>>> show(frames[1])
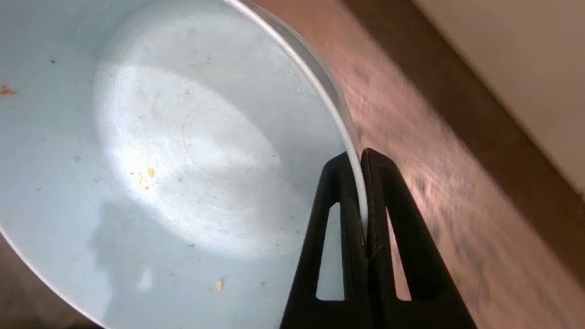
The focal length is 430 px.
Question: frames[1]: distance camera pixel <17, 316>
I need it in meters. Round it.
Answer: 0.69

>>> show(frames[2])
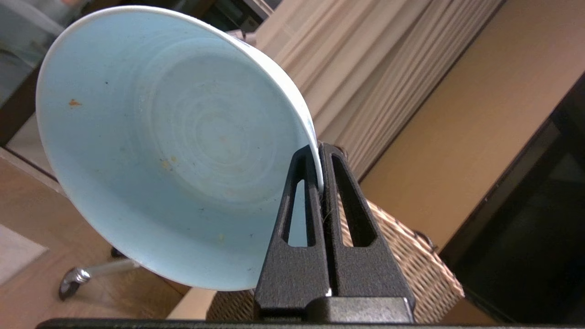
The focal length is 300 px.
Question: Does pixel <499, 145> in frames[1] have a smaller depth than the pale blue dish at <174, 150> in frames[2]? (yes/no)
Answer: No.

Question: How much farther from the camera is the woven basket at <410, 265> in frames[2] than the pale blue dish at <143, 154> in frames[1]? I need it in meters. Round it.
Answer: 0.26

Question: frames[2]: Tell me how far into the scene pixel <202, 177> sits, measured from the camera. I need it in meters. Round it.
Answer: 0.20

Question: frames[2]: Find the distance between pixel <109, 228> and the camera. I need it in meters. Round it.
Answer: 0.16

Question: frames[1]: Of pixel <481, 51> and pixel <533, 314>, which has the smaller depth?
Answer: pixel <481, 51>

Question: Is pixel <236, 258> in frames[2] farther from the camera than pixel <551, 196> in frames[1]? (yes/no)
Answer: No.

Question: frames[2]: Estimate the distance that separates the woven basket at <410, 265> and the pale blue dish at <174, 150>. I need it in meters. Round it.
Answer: 0.40

